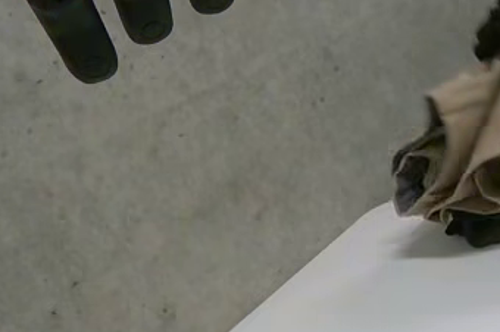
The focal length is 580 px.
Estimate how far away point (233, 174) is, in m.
0.83
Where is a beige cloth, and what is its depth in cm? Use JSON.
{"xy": [496, 153], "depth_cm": 58.5}
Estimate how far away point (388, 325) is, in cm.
58.4
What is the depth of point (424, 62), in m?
1.21
